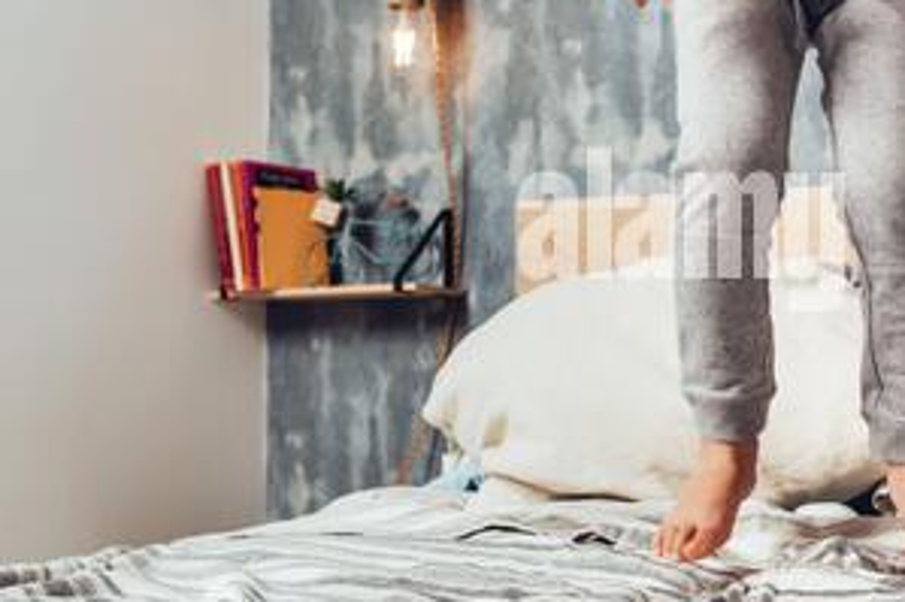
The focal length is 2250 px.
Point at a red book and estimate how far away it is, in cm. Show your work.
Position in the image: (219, 231)
Edges: (213, 164), (228, 294)
Apparent span = √((228 - 213)² + (294 - 164)²) = 131 px
Physical span ≈ 22.0 cm
Depth = focal length · physical span / apparent span = 2250 · 22.0 / 131 = 377.9 cm
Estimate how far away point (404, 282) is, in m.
3.708
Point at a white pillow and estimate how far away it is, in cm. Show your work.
Position in the image: (631, 403)
Edges: (431, 397), (855, 391)
Apparent span = √((855 - 431)² + (397 - 391)²) = 424 px
Physical span ≈ 54.1 cm
Depth = focal length · physical span / apparent span = 2250 · 54.1 / 424 = 287.1 cm
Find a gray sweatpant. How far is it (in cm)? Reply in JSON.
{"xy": [870, 143], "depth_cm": 238.0}
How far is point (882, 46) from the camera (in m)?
2.401
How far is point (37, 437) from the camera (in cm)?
340.0
